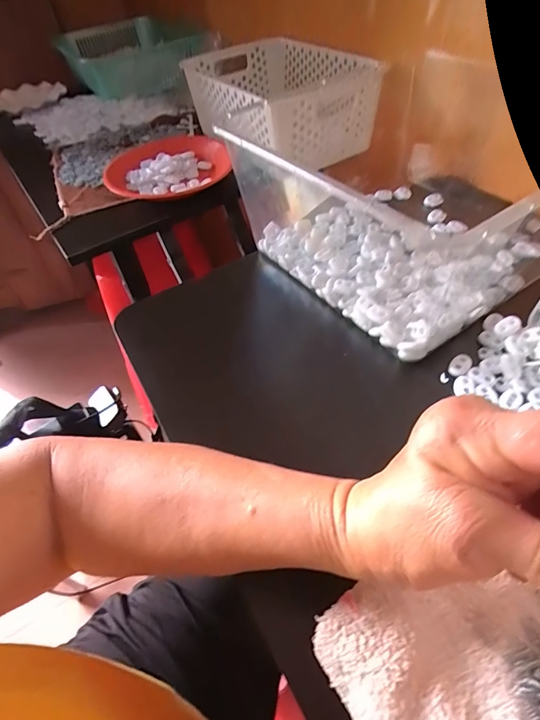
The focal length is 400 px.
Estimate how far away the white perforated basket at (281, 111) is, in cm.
68.1
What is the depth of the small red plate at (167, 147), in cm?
63.6
